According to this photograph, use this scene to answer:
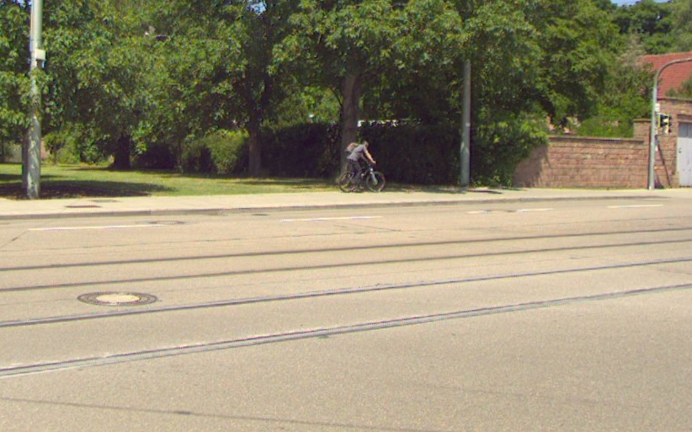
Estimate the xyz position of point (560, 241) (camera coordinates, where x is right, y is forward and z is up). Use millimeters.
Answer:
(3155, 13684, -336)

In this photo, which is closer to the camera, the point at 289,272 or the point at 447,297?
the point at 447,297

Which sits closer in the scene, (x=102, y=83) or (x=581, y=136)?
(x=102, y=83)

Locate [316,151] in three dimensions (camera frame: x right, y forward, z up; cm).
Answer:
(-142, 3832, 284)

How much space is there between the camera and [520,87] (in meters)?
44.0

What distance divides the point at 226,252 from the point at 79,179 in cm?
1522

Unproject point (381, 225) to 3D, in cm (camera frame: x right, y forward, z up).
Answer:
(57, 1508, -14)

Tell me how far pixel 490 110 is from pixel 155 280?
26754mm

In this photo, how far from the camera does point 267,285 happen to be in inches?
328

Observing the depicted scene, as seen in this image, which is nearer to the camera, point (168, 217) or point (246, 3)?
point (168, 217)

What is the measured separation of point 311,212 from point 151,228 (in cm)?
483

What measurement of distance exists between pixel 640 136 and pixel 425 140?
34.7 feet

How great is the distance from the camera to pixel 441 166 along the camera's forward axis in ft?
115

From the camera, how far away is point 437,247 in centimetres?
1229

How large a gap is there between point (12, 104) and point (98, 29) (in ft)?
10.2

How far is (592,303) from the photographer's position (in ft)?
27.1

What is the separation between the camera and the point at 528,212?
19.5m

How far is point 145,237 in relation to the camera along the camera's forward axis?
11707 millimetres

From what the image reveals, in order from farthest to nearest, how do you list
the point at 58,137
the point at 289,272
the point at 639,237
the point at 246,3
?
the point at 58,137 > the point at 246,3 > the point at 639,237 > the point at 289,272

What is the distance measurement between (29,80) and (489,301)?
54.3 ft

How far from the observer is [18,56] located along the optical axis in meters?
22.3

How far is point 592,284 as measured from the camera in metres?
9.64

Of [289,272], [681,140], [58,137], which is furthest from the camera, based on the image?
[58,137]
